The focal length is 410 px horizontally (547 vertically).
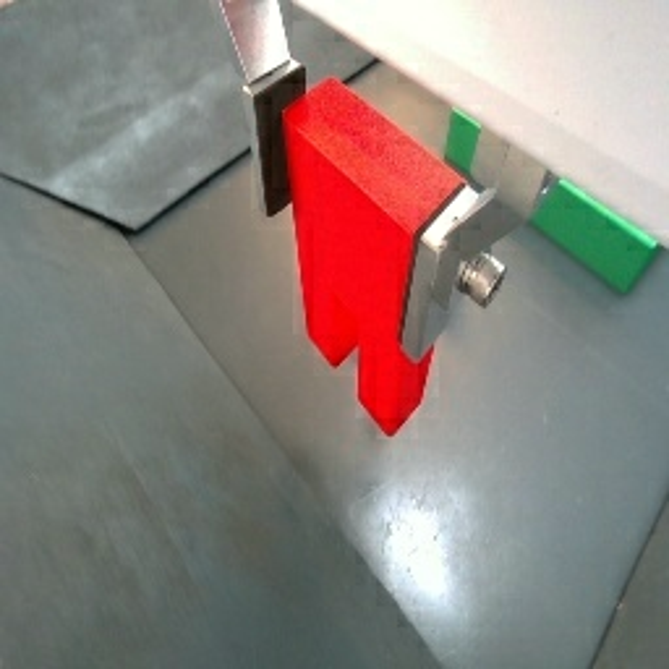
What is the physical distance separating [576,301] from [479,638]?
25.6 centimetres

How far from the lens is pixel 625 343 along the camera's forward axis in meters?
0.369

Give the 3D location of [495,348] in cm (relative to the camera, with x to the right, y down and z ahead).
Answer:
(15.5, 1.0, 37.5)

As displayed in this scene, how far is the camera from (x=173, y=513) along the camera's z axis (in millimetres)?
232

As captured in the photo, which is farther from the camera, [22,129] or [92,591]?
[22,129]

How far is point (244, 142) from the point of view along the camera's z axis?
51.8cm

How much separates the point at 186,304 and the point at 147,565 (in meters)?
0.248

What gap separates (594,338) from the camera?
0.374 m

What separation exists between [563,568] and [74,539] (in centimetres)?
30.9

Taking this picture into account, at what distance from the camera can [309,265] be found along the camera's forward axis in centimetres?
17.7

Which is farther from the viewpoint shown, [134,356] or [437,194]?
[134,356]

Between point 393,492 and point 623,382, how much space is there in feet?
0.712

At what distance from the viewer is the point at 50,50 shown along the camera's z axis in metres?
0.436

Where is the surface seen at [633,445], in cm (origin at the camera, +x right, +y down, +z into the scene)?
(24.8, 6.8, 32.6)

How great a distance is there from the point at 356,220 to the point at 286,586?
17.4 cm

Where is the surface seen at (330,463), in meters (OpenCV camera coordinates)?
(0.003, 0.079, 0.333)

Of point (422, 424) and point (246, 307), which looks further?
point (246, 307)

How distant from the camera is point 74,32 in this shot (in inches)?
17.52

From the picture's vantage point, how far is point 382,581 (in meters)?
0.291

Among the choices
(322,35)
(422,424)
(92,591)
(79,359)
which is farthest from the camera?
(322,35)

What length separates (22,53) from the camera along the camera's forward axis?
0.426 metres

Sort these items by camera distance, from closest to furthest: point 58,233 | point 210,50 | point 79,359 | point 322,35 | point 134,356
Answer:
point 79,359 → point 134,356 → point 58,233 → point 210,50 → point 322,35

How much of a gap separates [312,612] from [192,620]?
70 mm
